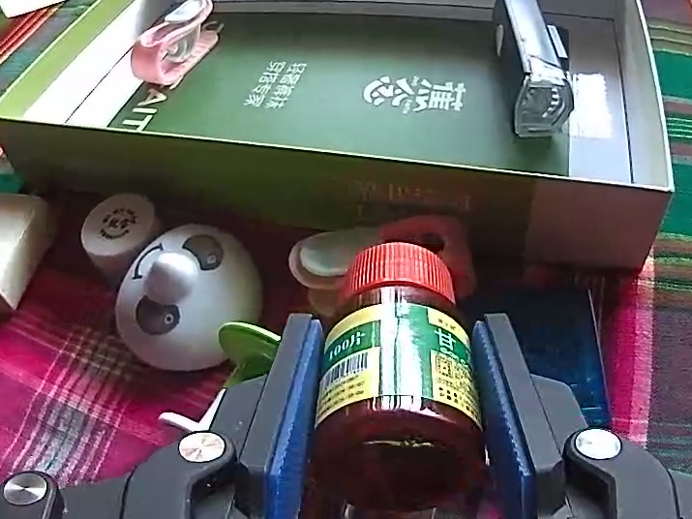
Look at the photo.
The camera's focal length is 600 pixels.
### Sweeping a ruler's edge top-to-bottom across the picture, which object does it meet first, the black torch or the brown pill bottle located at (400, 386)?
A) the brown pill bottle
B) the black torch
B)

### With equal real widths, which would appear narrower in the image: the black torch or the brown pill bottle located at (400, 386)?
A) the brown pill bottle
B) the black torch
B)

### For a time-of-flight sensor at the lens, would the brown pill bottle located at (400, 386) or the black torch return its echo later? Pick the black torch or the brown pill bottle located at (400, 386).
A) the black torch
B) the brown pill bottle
A)

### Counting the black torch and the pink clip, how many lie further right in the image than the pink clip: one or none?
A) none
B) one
B)

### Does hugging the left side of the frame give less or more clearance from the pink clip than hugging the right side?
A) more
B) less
B)

